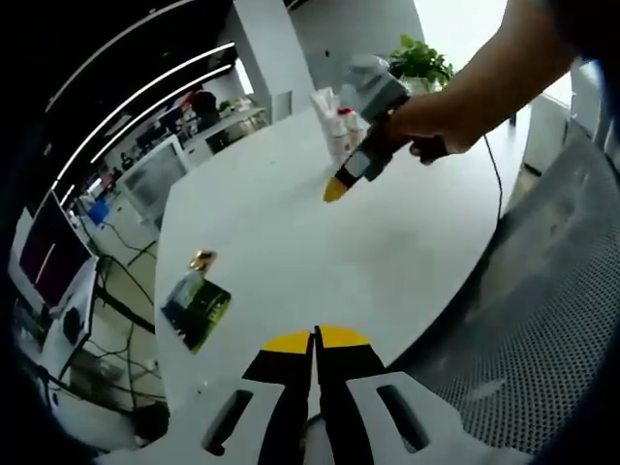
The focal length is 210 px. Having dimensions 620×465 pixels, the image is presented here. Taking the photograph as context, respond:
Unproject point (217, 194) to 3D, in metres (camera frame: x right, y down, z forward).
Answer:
(-0.292, -0.115, 0.570)

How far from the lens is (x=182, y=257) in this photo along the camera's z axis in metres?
0.40

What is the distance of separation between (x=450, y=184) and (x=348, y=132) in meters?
0.24

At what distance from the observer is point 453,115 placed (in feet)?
0.42

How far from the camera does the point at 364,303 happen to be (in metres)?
0.23

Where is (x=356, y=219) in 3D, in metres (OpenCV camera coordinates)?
(0.069, -0.021, 0.329)

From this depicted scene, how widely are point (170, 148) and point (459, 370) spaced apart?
1339 millimetres

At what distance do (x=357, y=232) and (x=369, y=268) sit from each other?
0.230ft

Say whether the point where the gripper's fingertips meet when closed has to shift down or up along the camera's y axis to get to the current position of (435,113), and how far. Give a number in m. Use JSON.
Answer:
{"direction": "up", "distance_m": 0.157}

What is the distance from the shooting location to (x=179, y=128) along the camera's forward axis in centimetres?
347.0

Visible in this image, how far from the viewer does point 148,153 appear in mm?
761

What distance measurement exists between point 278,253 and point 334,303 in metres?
0.13

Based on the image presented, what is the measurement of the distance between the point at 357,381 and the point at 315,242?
0.26m

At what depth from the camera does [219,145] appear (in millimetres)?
3257

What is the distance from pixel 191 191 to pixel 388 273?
755mm

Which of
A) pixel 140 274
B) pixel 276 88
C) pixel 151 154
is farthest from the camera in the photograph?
pixel 276 88

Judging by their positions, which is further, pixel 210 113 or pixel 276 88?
pixel 210 113

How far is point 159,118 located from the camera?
3081 millimetres

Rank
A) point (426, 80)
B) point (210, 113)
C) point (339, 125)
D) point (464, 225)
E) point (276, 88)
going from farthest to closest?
1. point (210, 113)
2. point (276, 88)
3. point (426, 80)
4. point (339, 125)
5. point (464, 225)

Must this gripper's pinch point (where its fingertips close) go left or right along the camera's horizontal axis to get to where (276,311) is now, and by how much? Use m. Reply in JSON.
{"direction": "left", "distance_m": 0.046}

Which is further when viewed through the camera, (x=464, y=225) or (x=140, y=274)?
(x=140, y=274)

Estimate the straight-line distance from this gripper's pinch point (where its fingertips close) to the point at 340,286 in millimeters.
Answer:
136

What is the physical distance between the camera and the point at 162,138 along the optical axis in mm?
3395

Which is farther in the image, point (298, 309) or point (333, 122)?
point (333, 122)

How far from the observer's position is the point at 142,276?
1684mm

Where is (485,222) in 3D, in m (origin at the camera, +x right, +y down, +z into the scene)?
(0.275, -0.016, 0.242)

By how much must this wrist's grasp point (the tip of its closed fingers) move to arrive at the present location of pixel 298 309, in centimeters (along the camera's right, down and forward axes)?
(-1.6, 4.7, 12.1)
